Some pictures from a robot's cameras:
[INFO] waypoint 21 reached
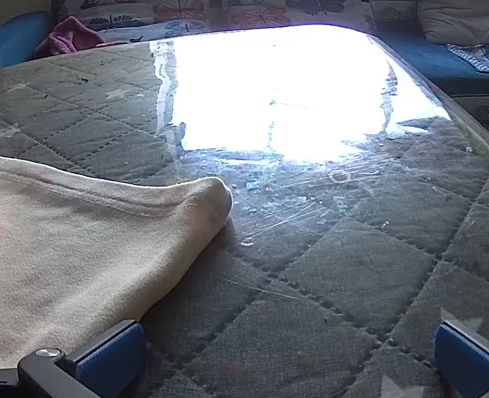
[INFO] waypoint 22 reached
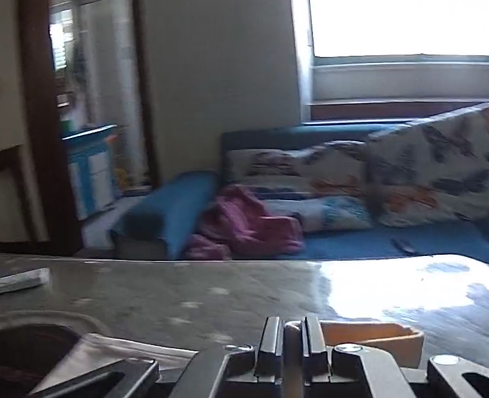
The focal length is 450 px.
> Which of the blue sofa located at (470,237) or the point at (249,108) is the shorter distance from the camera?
blue sofa located at (470,237)
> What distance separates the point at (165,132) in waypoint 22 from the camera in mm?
2287
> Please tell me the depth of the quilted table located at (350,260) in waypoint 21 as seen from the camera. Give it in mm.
188
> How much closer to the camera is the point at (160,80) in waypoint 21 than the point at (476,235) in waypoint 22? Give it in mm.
1142
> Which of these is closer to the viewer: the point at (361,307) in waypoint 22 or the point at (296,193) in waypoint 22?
point at (361,307) in waypoint 22
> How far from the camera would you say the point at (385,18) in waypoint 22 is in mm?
2548
